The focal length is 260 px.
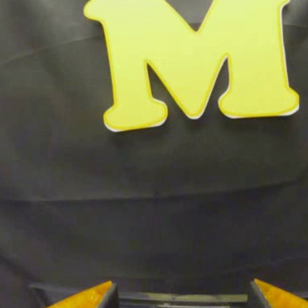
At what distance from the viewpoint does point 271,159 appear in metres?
0.482

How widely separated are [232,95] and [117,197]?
1.081 ft

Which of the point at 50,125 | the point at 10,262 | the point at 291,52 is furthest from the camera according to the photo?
the point at 10,262

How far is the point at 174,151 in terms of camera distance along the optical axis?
0.493 metres

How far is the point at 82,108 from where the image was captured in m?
0.477

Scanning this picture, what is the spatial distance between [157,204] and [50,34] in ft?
1.518

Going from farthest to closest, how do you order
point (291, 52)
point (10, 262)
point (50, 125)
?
point (10, 262) → point (50, 125) → point (291, 52)

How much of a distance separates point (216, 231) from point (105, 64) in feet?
1.542

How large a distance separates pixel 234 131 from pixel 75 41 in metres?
0.359

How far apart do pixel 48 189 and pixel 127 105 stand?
0.284m

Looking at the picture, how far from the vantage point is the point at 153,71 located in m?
0.437

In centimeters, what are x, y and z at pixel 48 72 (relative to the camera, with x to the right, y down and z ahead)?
(-21.0, -18.7, 45.7)

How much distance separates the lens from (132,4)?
1.278 feet

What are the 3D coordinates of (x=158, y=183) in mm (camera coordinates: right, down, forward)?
(8, 69, 524)

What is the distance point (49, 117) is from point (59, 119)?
23mm

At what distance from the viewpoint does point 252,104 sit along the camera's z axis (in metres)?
0.433

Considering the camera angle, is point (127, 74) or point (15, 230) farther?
point (15, 230)

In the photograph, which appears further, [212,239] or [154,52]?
[212,239]

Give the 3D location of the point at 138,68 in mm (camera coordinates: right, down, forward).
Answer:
(-30, -173, 434)

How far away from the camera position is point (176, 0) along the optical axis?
38.2 centimetres

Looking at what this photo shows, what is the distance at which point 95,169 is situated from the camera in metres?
0.524

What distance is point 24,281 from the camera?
70.8cm

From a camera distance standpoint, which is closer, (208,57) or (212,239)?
(208,57)
